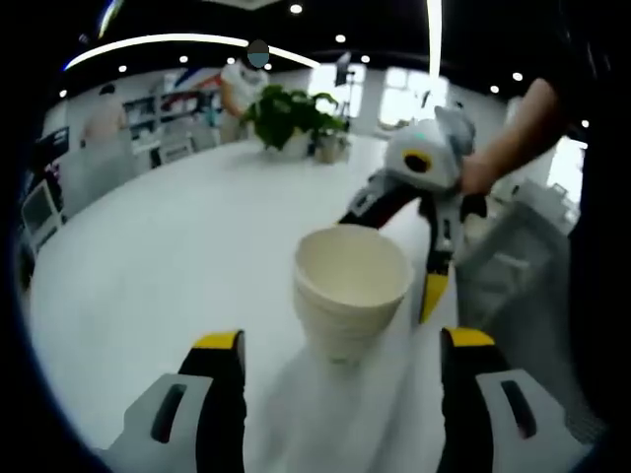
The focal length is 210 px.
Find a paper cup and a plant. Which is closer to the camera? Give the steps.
Paper cup: at (353, 275), depth ~ 14.8 cm
Plant: at (281, 110), depth ~ 55.5 cm
Comparison: 14.8 < 55.5
Closer to the camera: paper cup
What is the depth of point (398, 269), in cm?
13.3
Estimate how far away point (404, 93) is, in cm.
383.7
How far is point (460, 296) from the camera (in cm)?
28.1
